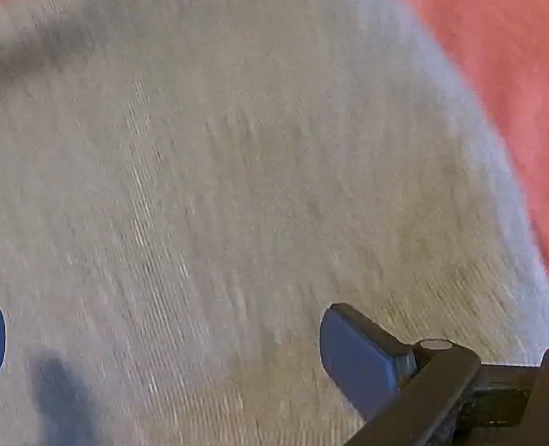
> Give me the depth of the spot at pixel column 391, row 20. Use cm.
That's 23.0 cm.
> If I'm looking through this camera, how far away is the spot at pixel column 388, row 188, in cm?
It's about 21.0 cm away.
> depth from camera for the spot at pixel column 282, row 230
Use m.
Roughly 0.219 m from the viewpoint.
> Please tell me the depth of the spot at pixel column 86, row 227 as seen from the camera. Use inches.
9.3 in from the camera.
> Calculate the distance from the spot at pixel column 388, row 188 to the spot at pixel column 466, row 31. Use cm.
Straight line: 11.5 cm.
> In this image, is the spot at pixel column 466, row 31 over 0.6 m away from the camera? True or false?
False
